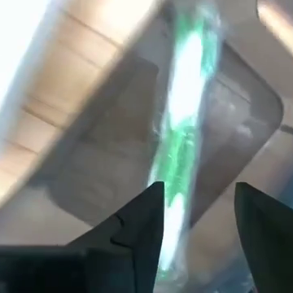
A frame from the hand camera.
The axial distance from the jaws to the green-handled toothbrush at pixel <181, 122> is 0.091 m.
